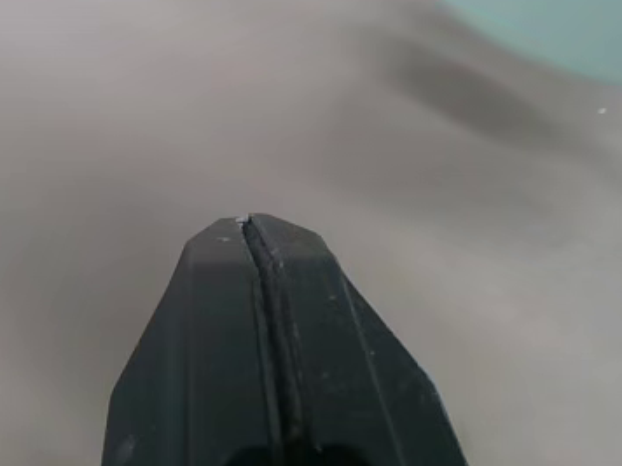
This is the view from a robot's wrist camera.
viewer distance to point (505, 96):
238 millimetres
lens-to-point (393, 412) distance:
63 millimetres
depth to point (362, 322):
70 millimetres
point (484, 304) / point (283, 391) distance:
121 millimetres
distance camera to point (484, 304):
176 millimetres
closer: point (558, 395) or point (283, 391):
Point (283, 391)
measured distance point (393, 412) to point (593, 239):
153 millimetres
